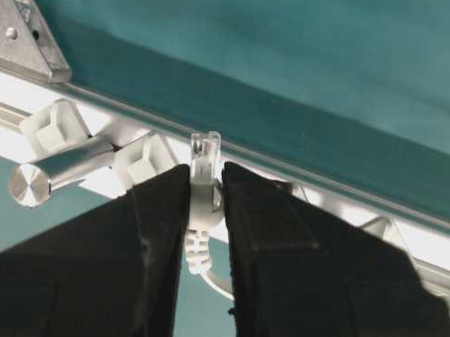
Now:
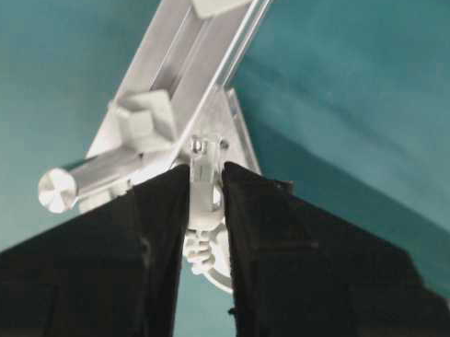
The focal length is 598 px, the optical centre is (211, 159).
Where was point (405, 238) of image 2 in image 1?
[219, 103]
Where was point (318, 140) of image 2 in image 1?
[120, 24]
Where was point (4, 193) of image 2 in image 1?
out of view
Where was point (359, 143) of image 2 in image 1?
[158, 18]
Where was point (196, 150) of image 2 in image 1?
moved
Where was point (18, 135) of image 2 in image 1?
out of view
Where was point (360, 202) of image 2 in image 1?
[171, 76]
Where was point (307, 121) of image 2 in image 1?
[106, 6]
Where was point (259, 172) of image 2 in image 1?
[68, 65]
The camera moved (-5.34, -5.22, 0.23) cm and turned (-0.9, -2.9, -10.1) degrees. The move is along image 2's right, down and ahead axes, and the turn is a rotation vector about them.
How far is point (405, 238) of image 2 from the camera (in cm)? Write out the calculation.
Same point in image 1: (219, 103)
Lens distortion: small
Corrected for the turn = (219, 103) rotated by (0.9, 2.9, 10.1) degrees = (260, 98)
Parallax in x = 260 - 405 = -145 px
Pixels from centre = 260 - 211 = 49 px
Depth = (focal length * move right - pixels from centre * move ahead) / parallax = (598 * (-5.34) - 49 * 0.23) / (-145) = (-3193.32 - 11.27) / (-145) = -3204.59 / (-145) = 22.1 cm
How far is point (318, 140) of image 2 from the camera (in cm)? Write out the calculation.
Same point in image 1: (120, 24)
Lens distortion: small
Corrected for the turn = (120, 24) rotated by (0.9, 2.9, 10.1) degrees = (176, 4)
Parallax in x = 176 - 318 = -142 px
Pixels from centre = 176 - 211 = -35 px
Depth = (focal length * move right - pixels from centre * move ahead) / parallax = (598 * (-5.34) - (-35) * 0.23) / (-142) = (-3193.32 - (-8.05)) / (-142) = -3185.27 / (-142) = 22.4 cm
